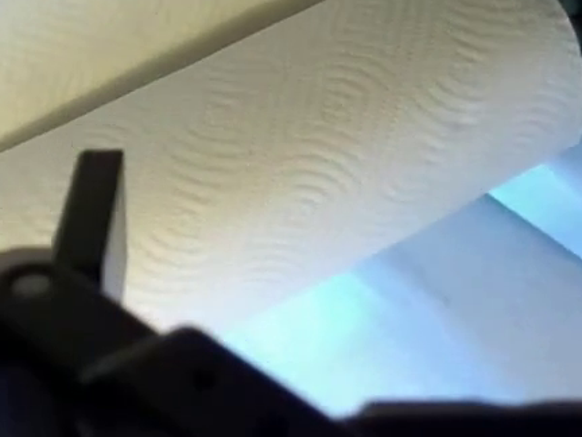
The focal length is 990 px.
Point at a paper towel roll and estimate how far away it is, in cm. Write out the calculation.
Position in the image: (354, 120)
Edge pixels: (230, 45), (337, 270)
Span in pixels = √((337 − 230)² + (270 − 45)²) = 249 px
Actual span ≈ 11.6 cm
Depth = focal length × actual span / span in pixels = 990 × 11.6 / 249 = 46.1 cm
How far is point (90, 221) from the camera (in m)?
0.133
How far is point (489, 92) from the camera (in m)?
0.442
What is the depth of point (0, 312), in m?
0.111
